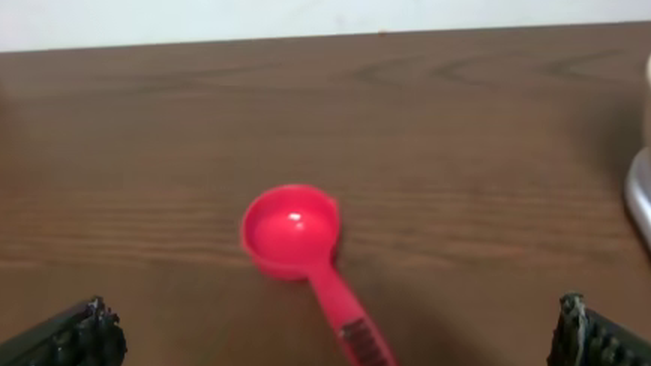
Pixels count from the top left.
| the spot at (534, 348) camera depth | 10.8 inches |
| the spot at (411, 102) camera depth | 18.4 inches |
| the spot at (36, 140) camera depth | 19.0 inches |
| the spot at (506, 281) camera depth | 12.1 inches |
| the spot at (510, 308) camera depth | 11.6 inches |
| the spot at (294, 93) camera depth | 19.6 inches |
| lens-to-spot at (191, 330) distance | 12.0 inches |
